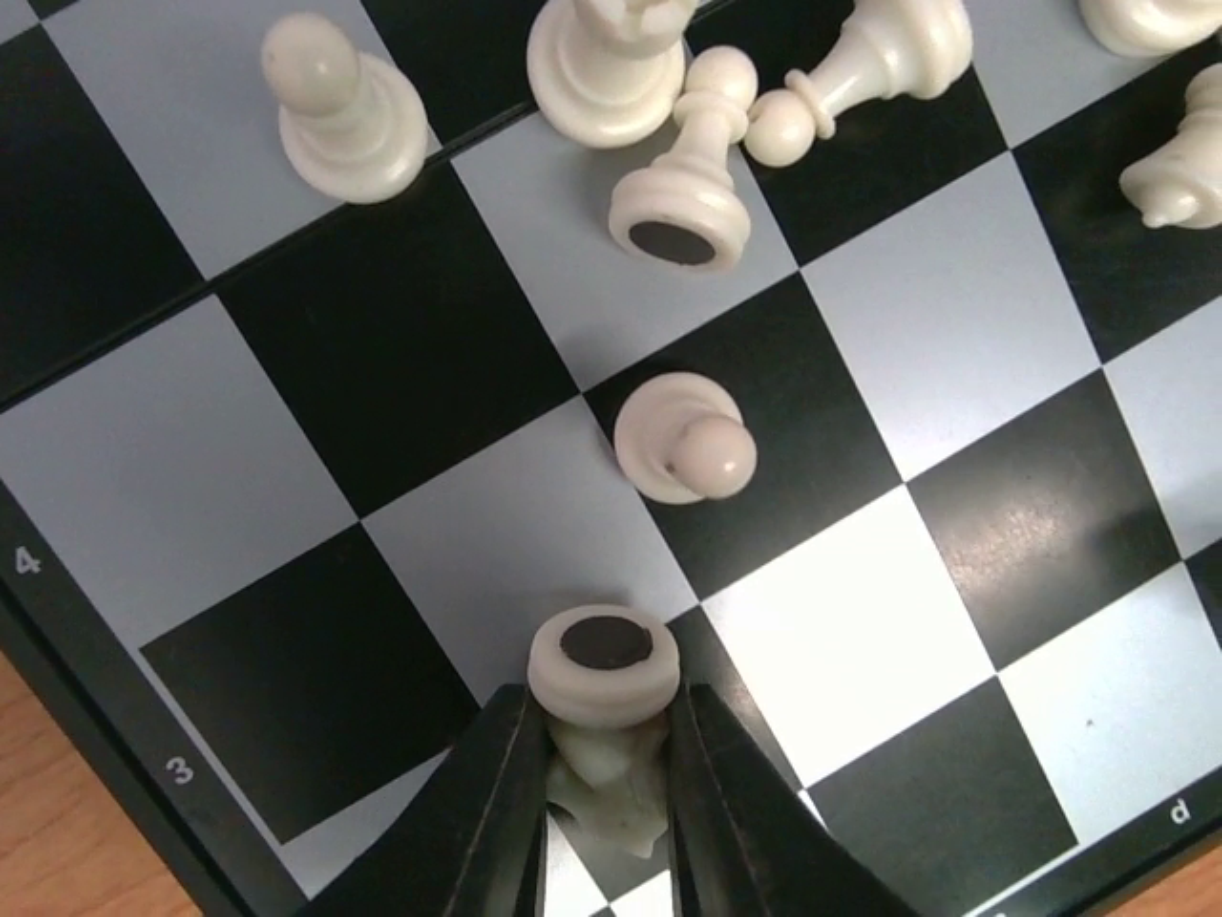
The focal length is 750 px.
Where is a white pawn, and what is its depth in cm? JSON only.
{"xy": [354, 125], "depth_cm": 7.4}
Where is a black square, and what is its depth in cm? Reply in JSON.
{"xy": [319, 688], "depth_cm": 9.4}
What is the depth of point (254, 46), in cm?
8.3
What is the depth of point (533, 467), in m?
0.093
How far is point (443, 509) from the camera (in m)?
0.093
